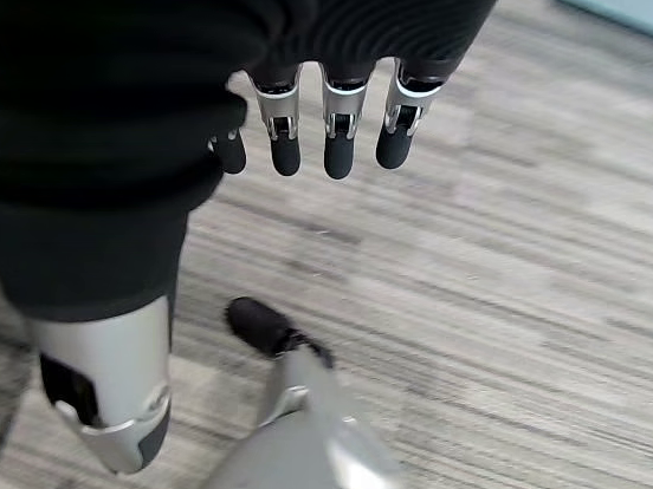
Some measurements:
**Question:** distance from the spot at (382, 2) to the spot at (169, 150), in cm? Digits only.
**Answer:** 5.0

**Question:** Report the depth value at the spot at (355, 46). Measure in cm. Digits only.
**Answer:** 8.7

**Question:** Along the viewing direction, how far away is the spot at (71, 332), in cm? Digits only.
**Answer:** 9.1

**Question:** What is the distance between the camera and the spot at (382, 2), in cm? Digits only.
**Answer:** 7.6

